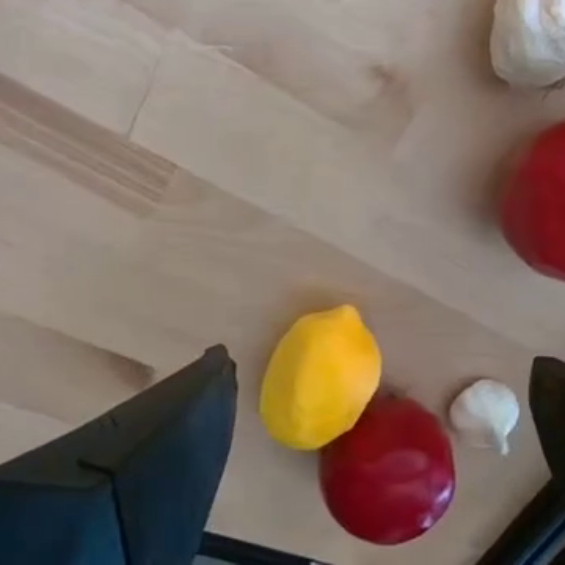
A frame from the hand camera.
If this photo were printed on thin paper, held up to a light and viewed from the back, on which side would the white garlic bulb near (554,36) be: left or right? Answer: left
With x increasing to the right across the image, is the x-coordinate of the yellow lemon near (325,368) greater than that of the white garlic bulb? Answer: no
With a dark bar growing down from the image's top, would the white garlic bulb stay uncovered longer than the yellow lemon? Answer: no
